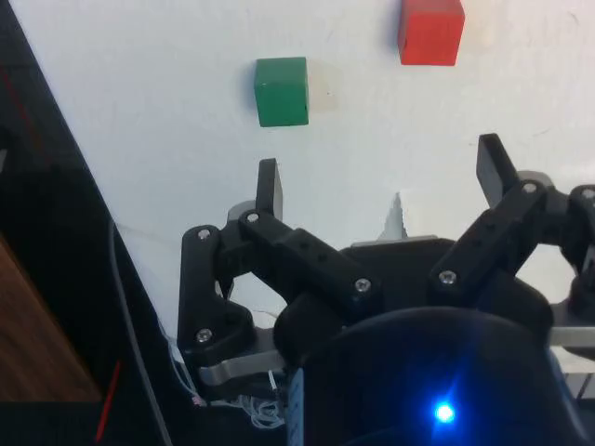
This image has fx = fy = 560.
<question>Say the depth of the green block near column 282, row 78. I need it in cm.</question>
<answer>about 54.2 cm</answer>
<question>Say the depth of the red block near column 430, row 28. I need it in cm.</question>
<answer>about 49.3 cm</answer>
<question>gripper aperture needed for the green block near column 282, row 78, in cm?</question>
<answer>about 5.0 cm</answer>
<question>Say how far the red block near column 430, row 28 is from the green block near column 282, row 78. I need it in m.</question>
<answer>about 0.142 m</answer>
